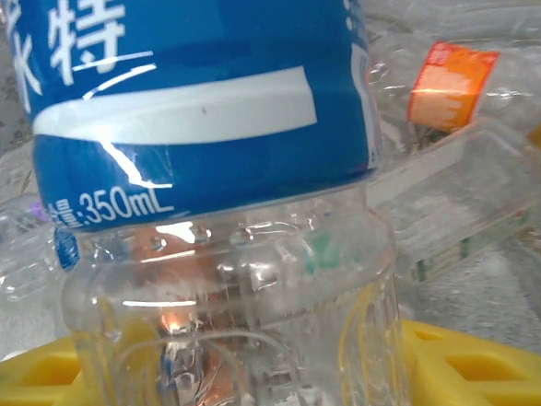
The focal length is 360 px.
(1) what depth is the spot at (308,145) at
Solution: about 0.063 m
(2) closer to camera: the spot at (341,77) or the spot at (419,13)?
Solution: the spot at (341,77)
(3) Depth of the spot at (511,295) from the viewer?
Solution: about 0.201 m
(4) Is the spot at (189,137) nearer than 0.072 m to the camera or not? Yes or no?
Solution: yes
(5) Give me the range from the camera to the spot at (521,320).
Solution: about 0.194 m
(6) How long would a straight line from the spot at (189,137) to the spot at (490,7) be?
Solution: about 0.390 m
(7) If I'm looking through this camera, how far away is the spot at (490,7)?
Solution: about 0.332 m
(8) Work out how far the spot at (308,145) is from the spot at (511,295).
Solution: about 0.199 m
